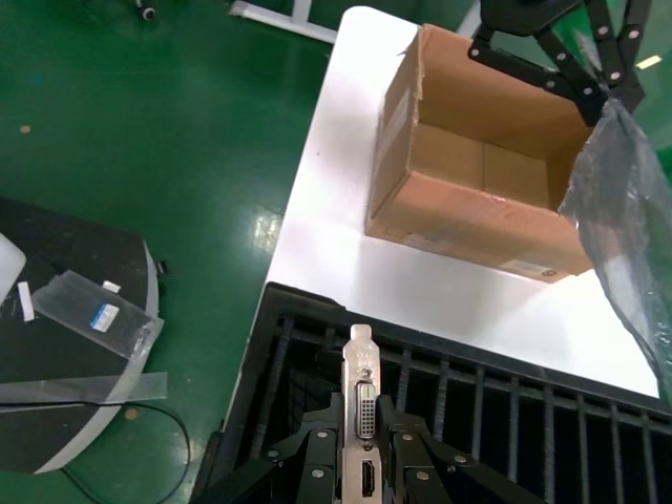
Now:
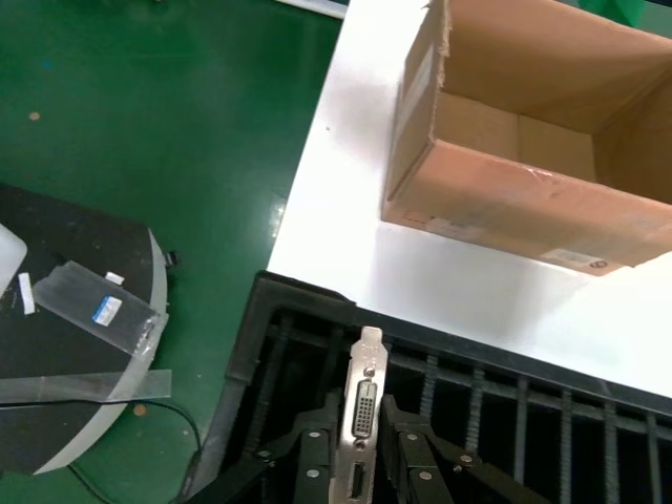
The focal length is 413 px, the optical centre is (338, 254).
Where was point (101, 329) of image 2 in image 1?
[99, 334]
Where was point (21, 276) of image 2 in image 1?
[20, 285]
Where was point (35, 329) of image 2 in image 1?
[34, 335]
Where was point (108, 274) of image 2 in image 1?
[105, 283]
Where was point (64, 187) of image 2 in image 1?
[55, 198]
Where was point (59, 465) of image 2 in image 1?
[54, 467]
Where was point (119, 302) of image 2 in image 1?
[116, 310]
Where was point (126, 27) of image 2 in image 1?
[115, 43]
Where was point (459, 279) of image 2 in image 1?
[431, 287]
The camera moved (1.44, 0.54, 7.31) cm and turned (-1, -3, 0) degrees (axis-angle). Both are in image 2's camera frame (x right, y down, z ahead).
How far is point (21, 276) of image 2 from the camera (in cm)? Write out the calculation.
Same point in image 1: (20, 285)
Lens distortion: small
Without the rotation = (20, 285) rotated by (1, 3, 0) degrees = (53, 277)
Shift in x = 53 - 21 = 32 px
Pixels from centre = 53 - 338 = -285 px
Depth = (focal length * move right - pixels from centre * move ahead) / shift = (413 * 1.44 - (-285) * 7.31) / 32 = (594.72 - (-2083.35)) / 32 = 2678.07 / 32 = 83.7 cm
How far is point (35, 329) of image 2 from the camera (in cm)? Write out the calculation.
Same point in image 1: (34, 335)
Lens distortion: small
Without the rotation = (34, 335) rotated by (1, 3, 0) degrees = (67, 325)
Shift in x = 67 - 35 = 32 px
Pixels from centre = 67 - 338 = -271 px
Depth = (focal length * move right - pixels from centre * move ahead) / shift = (413 * 1.44 - (-271) * 7.31) / 32 = (594.72 - (-1981.01)) / 32 = 2575.73 / 32 = 80.5 cm
